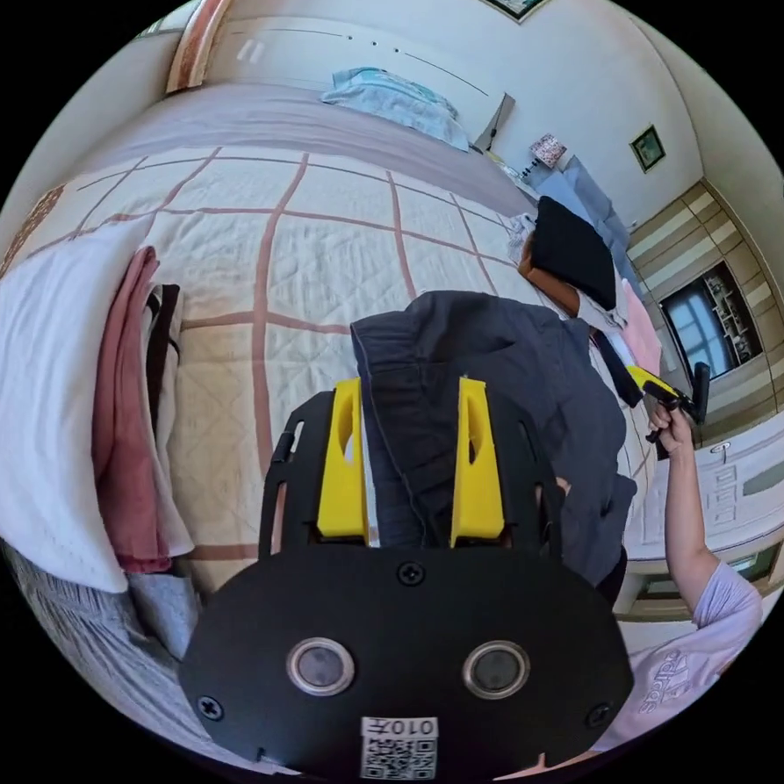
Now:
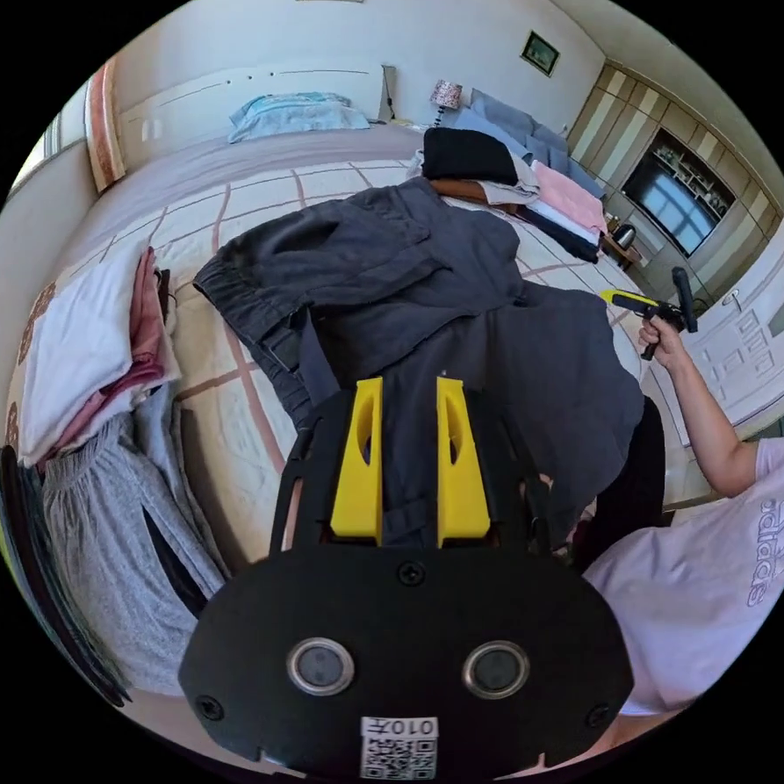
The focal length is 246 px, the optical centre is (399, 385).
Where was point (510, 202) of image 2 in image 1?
[594, 325]
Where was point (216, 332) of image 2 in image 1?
[243, 459]
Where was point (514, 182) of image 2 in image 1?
[609, 306]
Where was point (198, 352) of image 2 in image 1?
[212, 486]
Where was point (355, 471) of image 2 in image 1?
moved
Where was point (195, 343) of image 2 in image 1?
[206, 466]
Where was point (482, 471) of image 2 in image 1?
on the gripper
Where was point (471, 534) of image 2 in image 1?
on the gripper
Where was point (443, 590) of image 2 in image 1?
on the gripper
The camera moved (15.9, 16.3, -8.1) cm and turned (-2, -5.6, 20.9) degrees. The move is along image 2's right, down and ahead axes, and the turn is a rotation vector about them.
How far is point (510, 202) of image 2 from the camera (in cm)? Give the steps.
Same point in image 1: (594, 325)
Lens distortion: too large to triangulate
Depth ~ 55.1 cm
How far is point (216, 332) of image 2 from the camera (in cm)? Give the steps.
Same point in image 1: (243, 459)
Lens distortion: too large to triangulate
Depth ~ 26.7 cm
